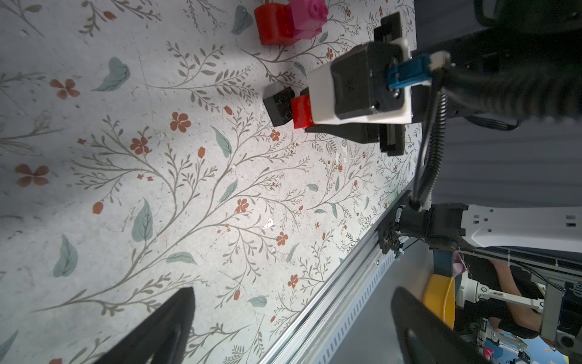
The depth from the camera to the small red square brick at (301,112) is 0.230 m.
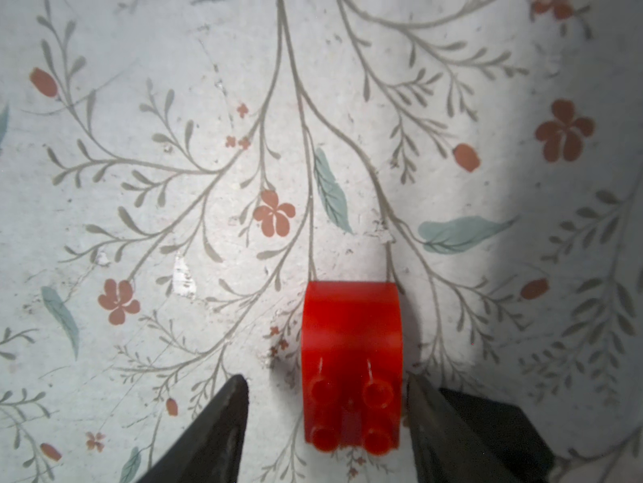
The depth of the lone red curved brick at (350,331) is 0.084 m.
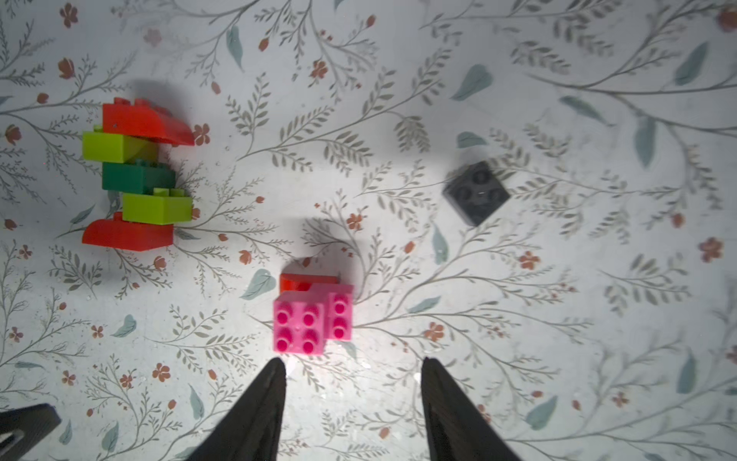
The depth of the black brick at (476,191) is 0.184 m.
